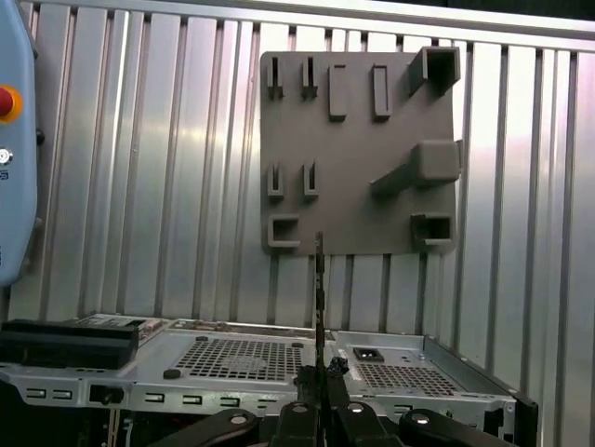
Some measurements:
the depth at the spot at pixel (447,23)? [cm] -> 41.0
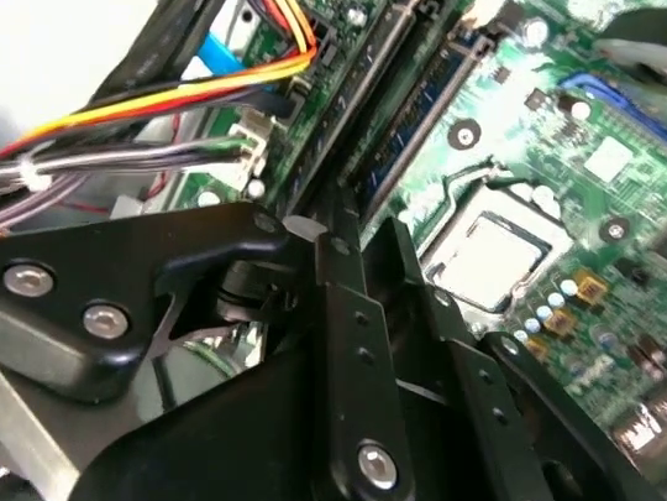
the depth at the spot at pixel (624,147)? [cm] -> 18.0
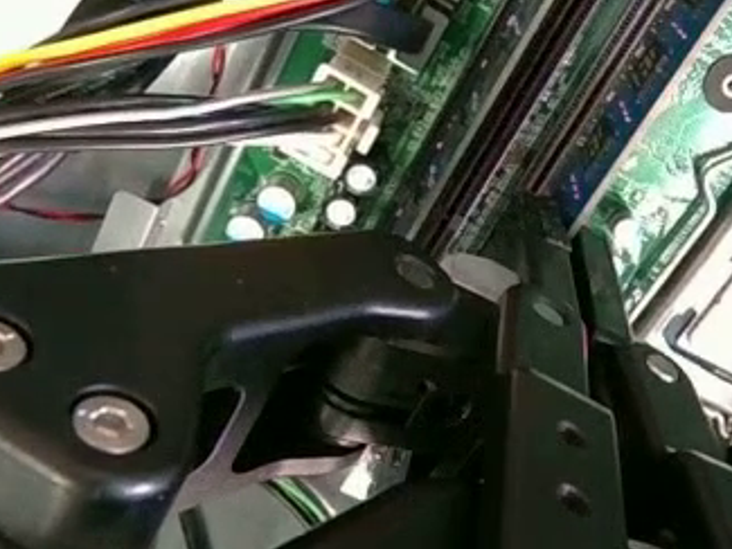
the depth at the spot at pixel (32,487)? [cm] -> 7.2
